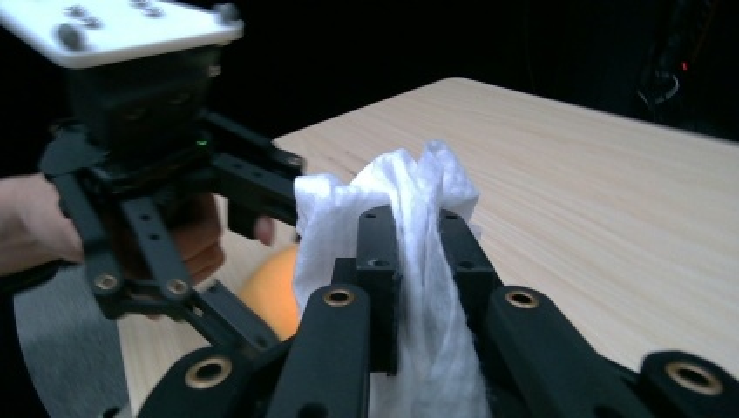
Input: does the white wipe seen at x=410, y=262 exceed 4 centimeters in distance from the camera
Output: Yes
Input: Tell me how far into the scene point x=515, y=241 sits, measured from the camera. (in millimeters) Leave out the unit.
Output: 324
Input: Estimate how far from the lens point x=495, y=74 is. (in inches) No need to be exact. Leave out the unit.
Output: 55
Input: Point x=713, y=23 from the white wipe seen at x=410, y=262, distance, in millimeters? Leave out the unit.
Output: 2007
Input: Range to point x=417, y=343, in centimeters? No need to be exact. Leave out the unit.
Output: 8
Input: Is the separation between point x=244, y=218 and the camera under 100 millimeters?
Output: No
